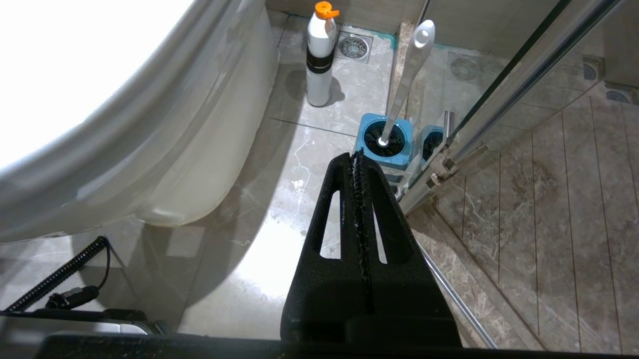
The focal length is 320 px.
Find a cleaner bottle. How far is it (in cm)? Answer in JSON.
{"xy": [322, 28], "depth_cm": 60.0}
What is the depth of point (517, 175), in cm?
71.3
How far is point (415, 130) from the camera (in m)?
0.599
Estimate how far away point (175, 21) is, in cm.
32.9
